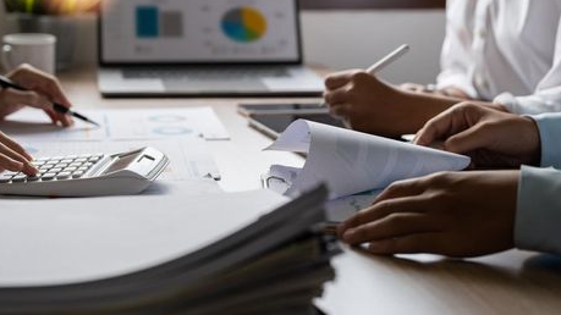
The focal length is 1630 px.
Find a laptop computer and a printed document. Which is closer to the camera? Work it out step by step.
Laptop computer: at (199, 23), depth ≈ 198.9 cm
Printed document: at (351, 161), depth ≈ 131.4 cm
Comparison: 131.4 < 198.9
Answer: printed document
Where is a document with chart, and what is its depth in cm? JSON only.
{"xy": [119, 125], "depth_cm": 161.4}
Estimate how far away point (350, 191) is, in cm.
131.4
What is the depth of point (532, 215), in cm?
121.2
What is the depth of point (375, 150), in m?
1.325
